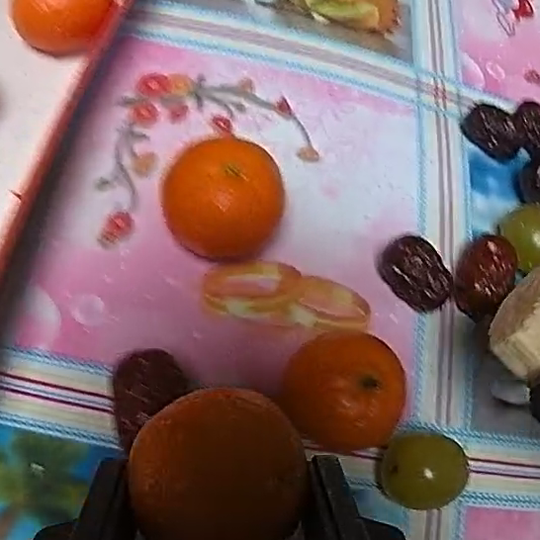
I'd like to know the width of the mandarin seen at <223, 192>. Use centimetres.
3.5 cm
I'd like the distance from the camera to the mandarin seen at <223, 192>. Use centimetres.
16.5 cm
